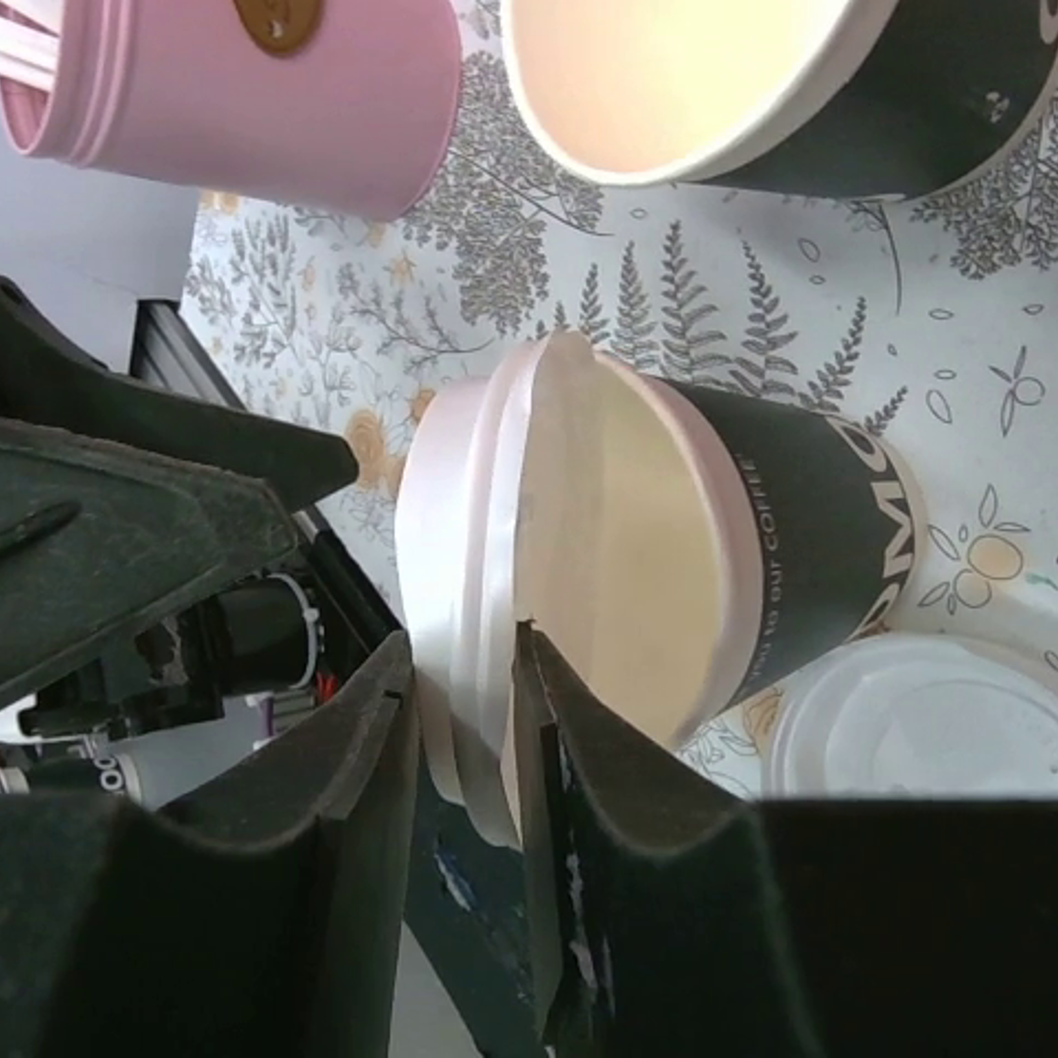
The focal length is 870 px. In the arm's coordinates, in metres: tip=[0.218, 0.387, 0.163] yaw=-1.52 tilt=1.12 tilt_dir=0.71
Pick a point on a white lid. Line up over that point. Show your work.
White lid: pixel (898, 715)
Where the gripper would land: (624, 624)
Gap right in the picture ≈ 0.011 m
Gap up in the picture ≈ -0.034 m
Picture right, in the arm's axes = (cos(yaw), sin(yaw)) = (cos(-1.52), sin(-1.52)) = (0.051, -0.999)
Picture up, in the arm's axes = (-sin(yaw), cos(yaw)) = (0.999, 0.051)
Move = gap right × picture right + gap up × picture up = 0.011 × (0.051, -0.999) + (-0.034) × (0.999, 0.051) = (-0.033, -0.013) m
Goal = tip + move = (0.218, 0.387) + (-0.033, -0.013) = (0.185, 0.374) m
Length of the move = √((-0.033)² + (-0.013)²) = 0.035 m
Already lined up (within 0.02 m)? 0.035 ≥ 0.02, so no
